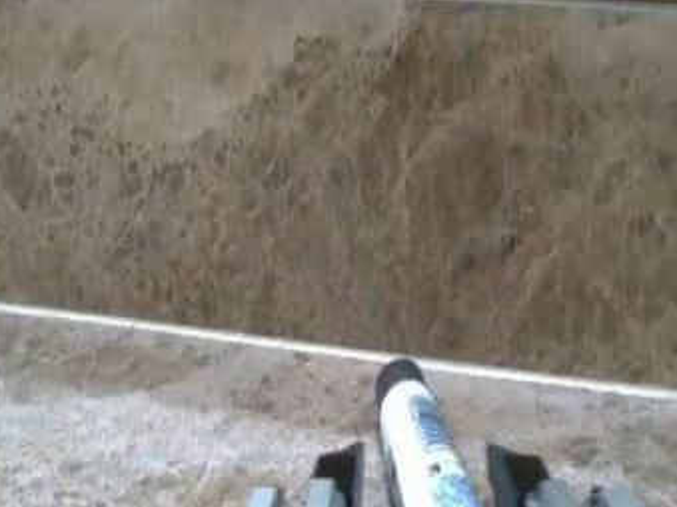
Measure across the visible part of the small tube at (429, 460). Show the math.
True size ≈ 2.3 cm
Opposite edges: (388, 478), (456, 449)
Size in the image = √((456 − 388)² + (478 − 449)²) = 74 px
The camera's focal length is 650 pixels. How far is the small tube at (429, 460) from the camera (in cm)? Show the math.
Distance = focal length × true size / size in the image = 650 × 2.3 / 74 = 20.2 cm
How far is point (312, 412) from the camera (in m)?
0.269
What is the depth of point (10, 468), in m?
0.238
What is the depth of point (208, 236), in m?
0.301
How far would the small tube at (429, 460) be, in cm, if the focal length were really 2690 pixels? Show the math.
Distance = focal length × true size / size in the image = 2690 × 2.3 / 74 = 83.6 cm
